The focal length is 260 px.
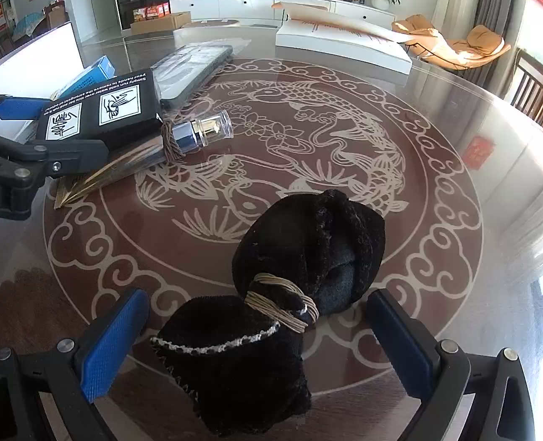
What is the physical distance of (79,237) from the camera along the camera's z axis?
0.124 m

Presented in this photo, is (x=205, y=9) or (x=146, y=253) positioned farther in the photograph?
(x=205, y=9)

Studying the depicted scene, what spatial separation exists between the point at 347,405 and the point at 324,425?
0.52 inches

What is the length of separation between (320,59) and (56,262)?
1.152 feet

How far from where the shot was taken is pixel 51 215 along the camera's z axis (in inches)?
5.18

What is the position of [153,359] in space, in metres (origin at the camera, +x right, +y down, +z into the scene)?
(-0.051, 0.062, 0.093)

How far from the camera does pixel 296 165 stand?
16.4cm

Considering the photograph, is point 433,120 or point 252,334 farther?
point 433,120

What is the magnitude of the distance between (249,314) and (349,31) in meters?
0.443

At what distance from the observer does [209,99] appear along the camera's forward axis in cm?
21.1

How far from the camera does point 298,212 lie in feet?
0.320

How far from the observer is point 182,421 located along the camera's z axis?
79 mm

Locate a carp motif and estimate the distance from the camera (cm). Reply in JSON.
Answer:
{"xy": [440, 188], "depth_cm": 16.3}

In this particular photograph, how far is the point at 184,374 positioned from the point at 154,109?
0.505 feet

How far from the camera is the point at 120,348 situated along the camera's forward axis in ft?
0.251

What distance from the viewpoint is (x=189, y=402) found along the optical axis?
84mm

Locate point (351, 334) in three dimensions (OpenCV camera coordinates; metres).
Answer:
(0.037, 0.052, 0.106)

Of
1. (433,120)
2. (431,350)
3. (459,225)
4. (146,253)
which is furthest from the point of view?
(433,120)
